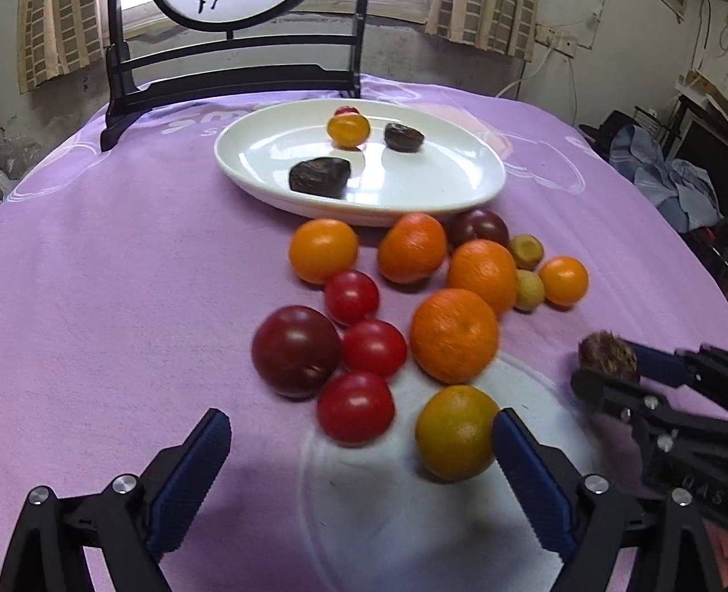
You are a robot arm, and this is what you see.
How far away does the point at column 373, row 94 sit from the point where this was shot? Reply in plain English.
Estimated at 473 mm.

Hey, which is nearer the camera, the point at column 198, row 588 or the point at column 146, row 105? Reply in plain English.
Looks like the point at column 198, row 588.

What's nearer the camera in this picture, the point at column 334, row 57 or the point at column 327, row 325? Reply in plain English.
The point at column 327, row 325, it seems.

How far do you reckon the point at column 235, row 379 is from the point at column 198, row 588? Reply in plain English.
Looks like 100 mm.

The point at column 235, row 379 is how far from the camera? Reply in plain English.
Approximately 153 mm.

I want to know how far the point at column 445, row 539 is from the camera. Reply in plain English.
About 112 mm from the camera.

